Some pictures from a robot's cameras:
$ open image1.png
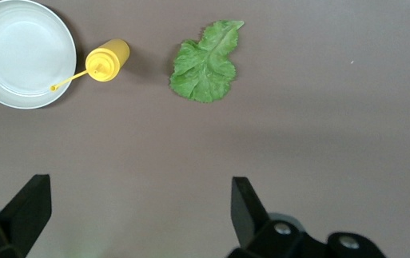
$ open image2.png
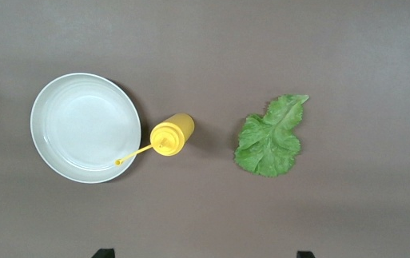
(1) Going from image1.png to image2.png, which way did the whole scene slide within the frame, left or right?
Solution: Right.
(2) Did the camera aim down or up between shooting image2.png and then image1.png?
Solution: Down.
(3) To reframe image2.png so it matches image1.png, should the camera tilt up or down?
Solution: Down.
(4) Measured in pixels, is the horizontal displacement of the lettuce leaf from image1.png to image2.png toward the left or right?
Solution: Right.
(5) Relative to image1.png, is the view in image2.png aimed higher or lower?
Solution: Higher.
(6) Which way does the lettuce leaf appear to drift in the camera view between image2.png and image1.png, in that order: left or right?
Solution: Left.
